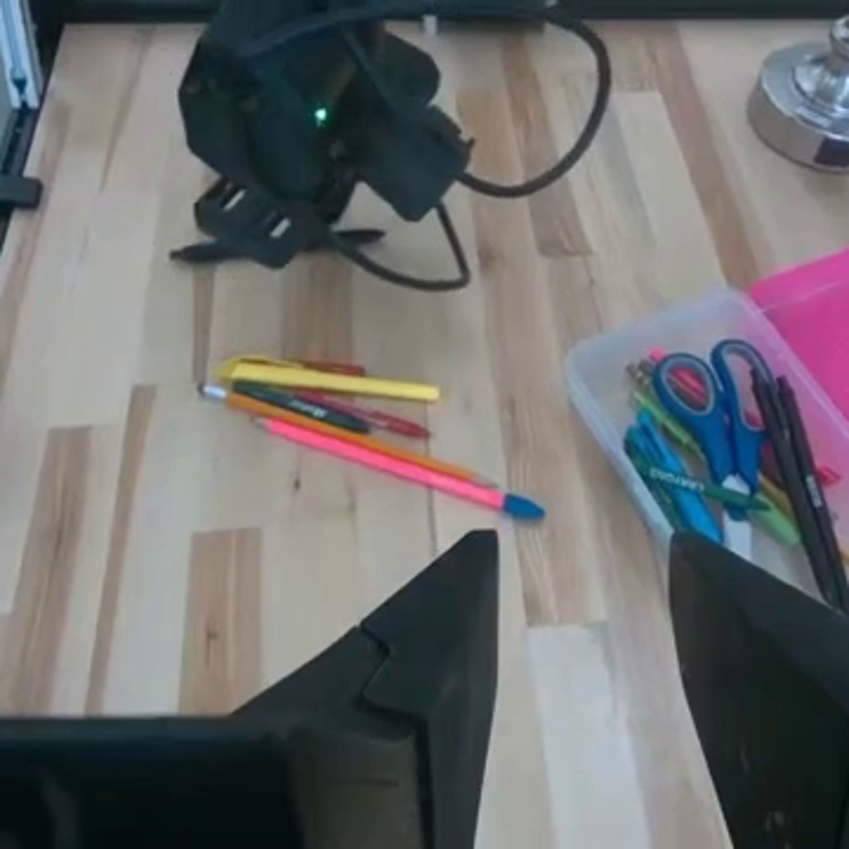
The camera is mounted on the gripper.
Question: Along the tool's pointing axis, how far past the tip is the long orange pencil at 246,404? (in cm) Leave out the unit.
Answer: 34.0

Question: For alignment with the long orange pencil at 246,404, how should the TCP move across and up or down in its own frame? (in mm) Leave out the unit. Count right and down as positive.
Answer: (-172, 91)

